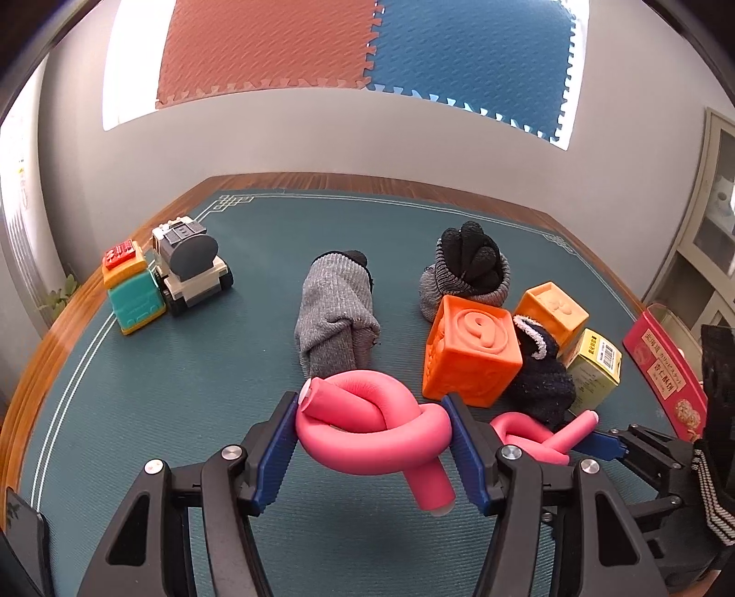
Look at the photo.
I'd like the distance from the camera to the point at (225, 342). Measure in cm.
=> The camera is 20.2 cm from the point at (225, 342).
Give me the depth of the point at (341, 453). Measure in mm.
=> I'd say 85 mm.
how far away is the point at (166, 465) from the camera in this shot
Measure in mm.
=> The camera is 63 mm from the point at (166, 465).
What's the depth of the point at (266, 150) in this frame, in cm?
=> It's roughly 57.1 cm from the lens.
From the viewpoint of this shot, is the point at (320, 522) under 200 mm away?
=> yes
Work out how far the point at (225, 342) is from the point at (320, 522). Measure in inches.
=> Approximately 5.9 in.
